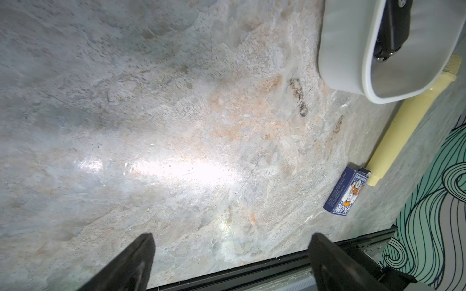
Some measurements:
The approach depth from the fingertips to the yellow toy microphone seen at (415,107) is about 22.1 cm.
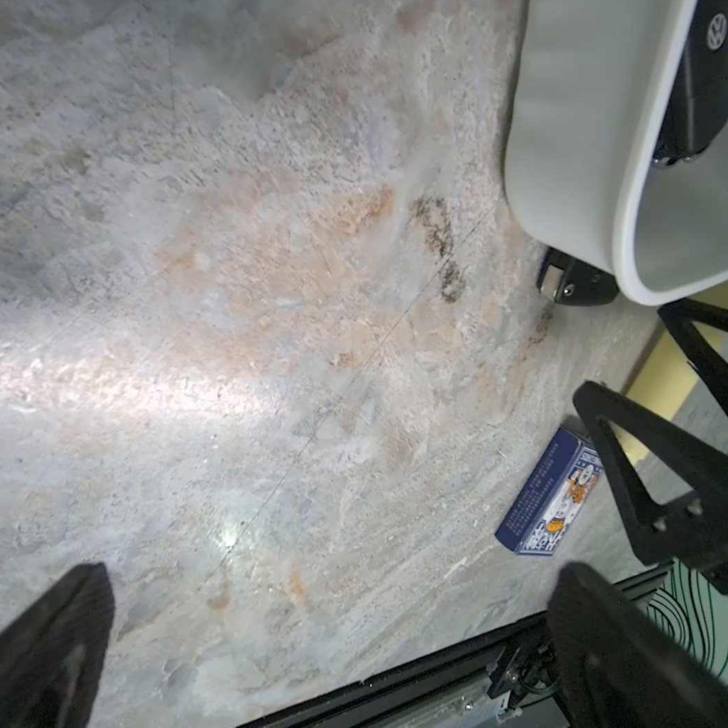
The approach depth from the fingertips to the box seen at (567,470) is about 17.7 cm.
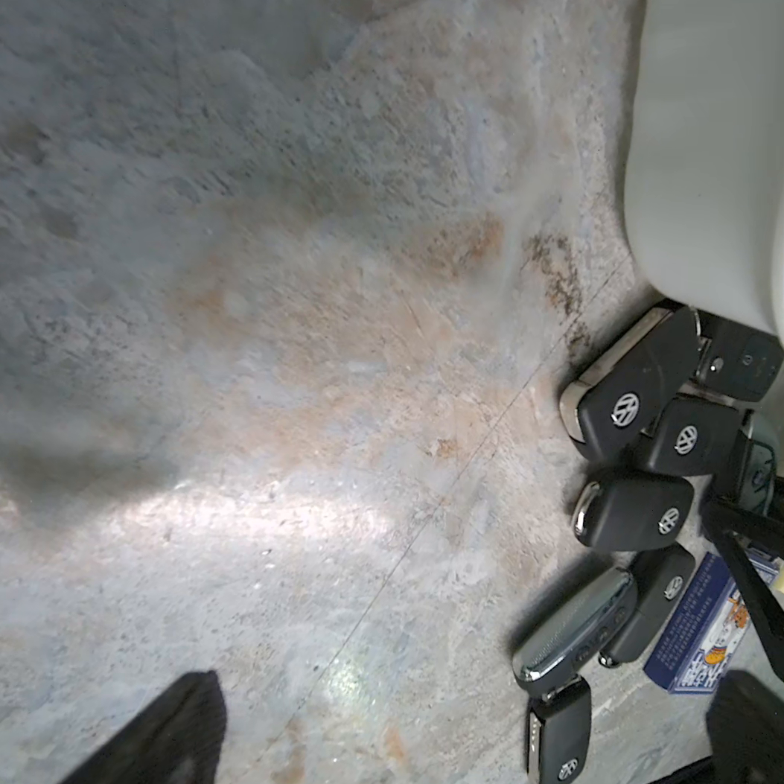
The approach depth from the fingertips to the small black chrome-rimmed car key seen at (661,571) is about 12.0 cm.
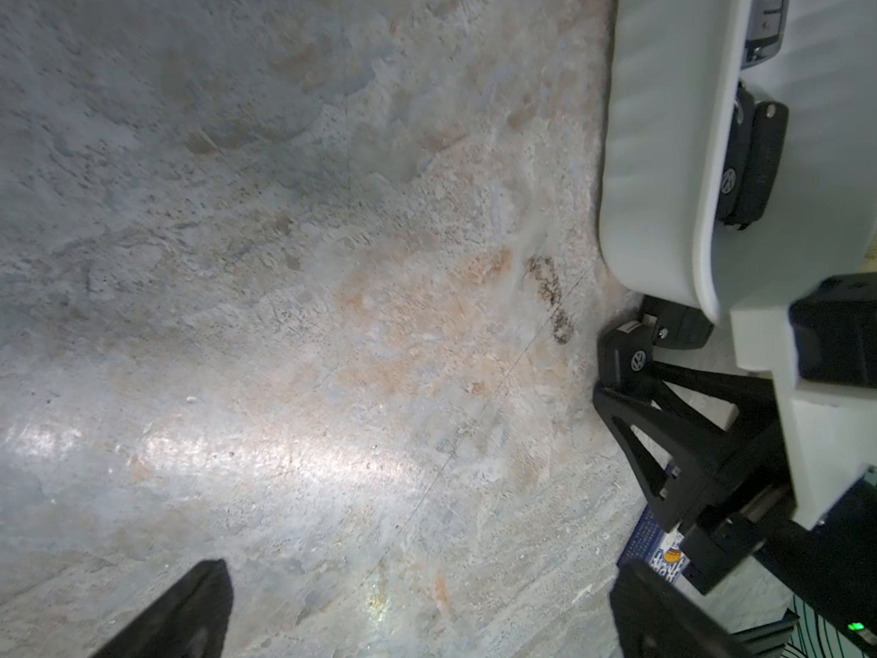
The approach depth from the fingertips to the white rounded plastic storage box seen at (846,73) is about 19.4 cm.
